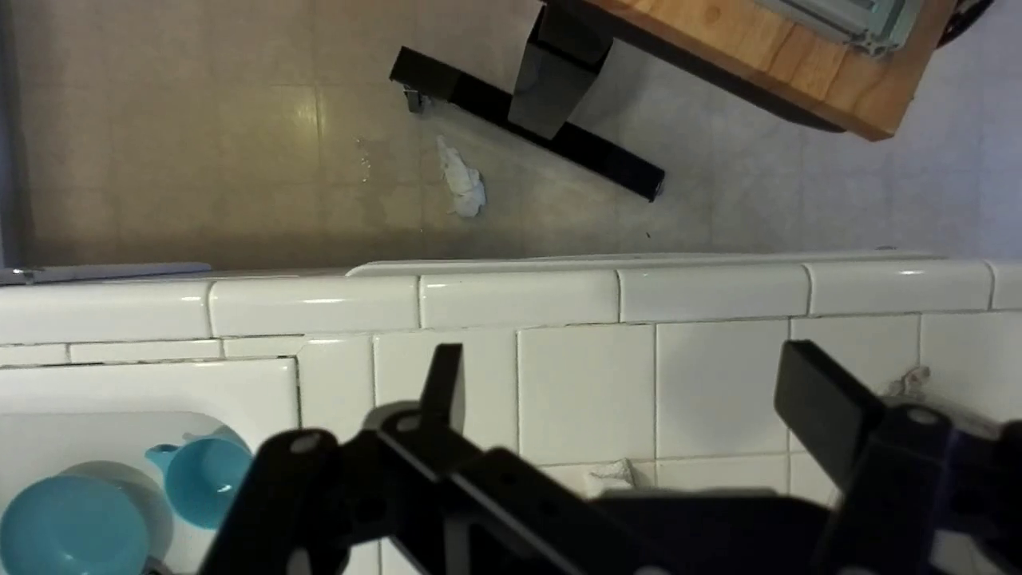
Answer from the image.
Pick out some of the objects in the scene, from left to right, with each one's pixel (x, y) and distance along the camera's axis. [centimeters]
- blue bowl: [63, 525], 62.2 cm
- blue cup: [204, 475], 61.5 cm
- crumpled white paper: [465, 185], 145.5 cm
- black metal stand: [563, 57], 77.4 cm
- white cloth: [619, 474], 46.9 cm
- wooden table: [862, 95], 54.3 cm

